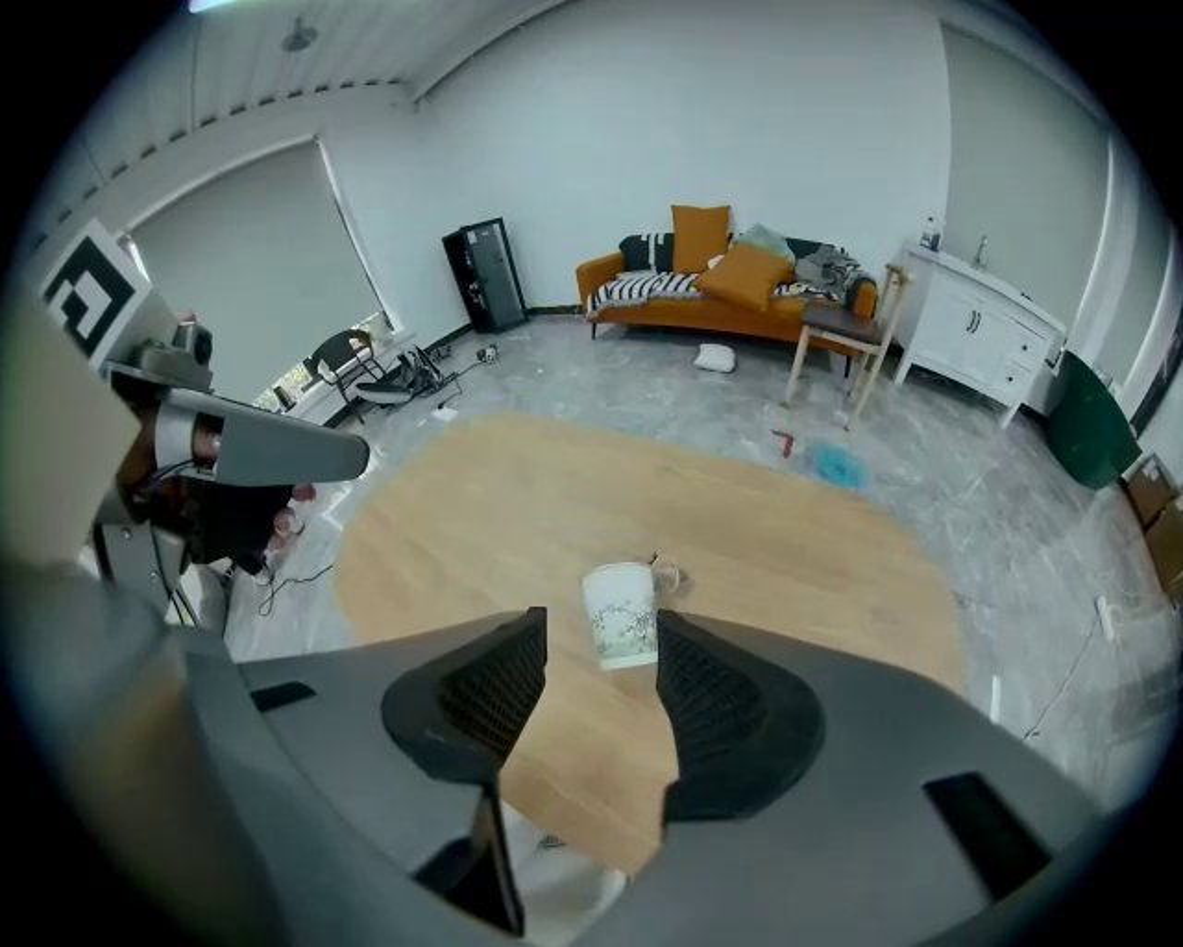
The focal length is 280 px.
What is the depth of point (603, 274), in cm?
163.3
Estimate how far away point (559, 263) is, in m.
2.103
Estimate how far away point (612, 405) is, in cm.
130.6
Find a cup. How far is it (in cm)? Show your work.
Pixel: (621, 616)
Edges: (617, 562), (624, 668)
Span in the image = √((624 - 617)² + (668 - 562)²) = 106 px
Physical span ≈ 8.9 cm
Depth = focal length × physical span / span in the image = 280 × 8.9 / 106 = 23.5 cm
